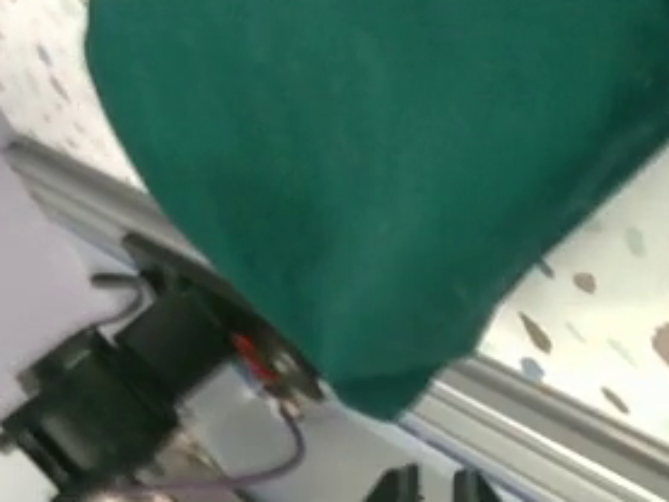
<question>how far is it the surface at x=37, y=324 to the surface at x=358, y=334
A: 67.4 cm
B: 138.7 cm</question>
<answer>A</answer>
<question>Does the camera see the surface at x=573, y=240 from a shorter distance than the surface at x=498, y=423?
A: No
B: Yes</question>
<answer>B</answer>
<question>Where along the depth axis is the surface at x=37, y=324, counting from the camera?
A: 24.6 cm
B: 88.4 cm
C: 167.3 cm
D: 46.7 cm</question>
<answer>B</answer>
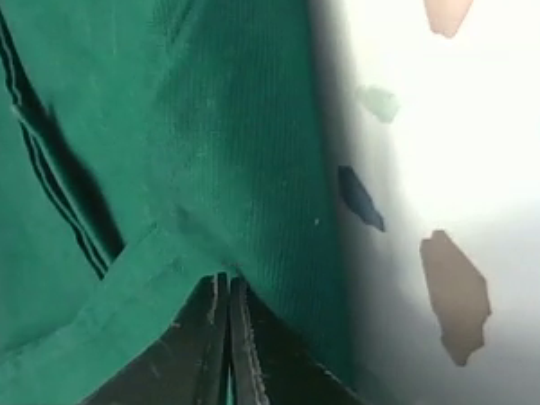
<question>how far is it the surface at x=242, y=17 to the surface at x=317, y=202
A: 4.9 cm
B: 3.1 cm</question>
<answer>B</answer>
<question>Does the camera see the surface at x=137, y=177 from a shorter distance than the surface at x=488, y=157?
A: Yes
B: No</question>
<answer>B</answer>
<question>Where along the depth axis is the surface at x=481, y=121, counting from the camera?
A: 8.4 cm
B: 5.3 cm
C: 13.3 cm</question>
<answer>A</answer>
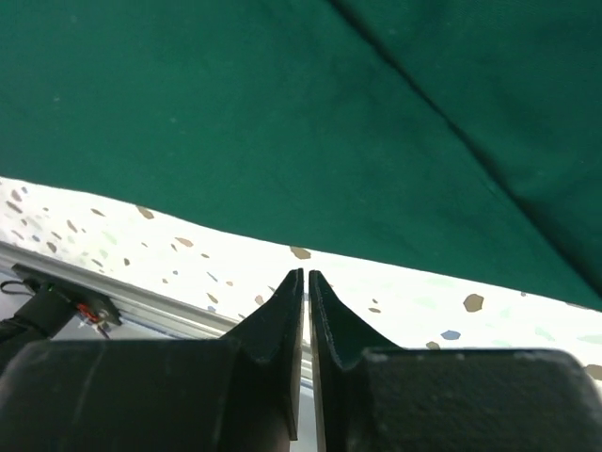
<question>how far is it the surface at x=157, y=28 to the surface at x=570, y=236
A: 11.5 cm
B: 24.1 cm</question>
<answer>B</answer>
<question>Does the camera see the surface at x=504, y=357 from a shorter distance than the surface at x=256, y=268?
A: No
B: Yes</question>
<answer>B</answer>
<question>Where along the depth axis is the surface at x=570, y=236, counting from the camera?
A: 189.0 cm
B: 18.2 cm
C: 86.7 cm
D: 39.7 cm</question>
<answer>B</answer>
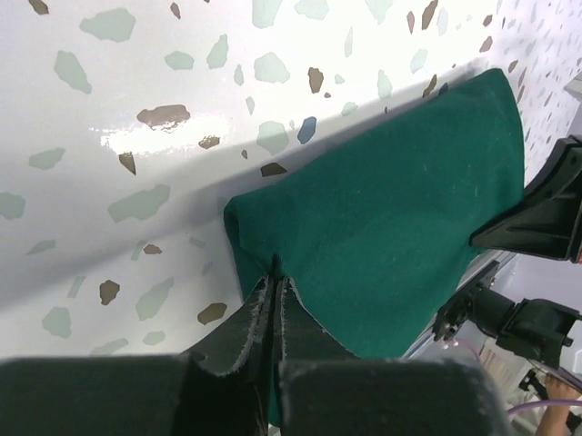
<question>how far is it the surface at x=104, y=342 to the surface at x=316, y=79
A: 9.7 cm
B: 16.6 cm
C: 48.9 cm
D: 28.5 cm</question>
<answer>B</answer>
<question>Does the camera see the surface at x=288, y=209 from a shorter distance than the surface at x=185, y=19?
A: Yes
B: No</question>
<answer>B</answer>
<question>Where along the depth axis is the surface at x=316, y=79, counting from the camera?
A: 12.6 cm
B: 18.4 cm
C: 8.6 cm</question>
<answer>B</answer>
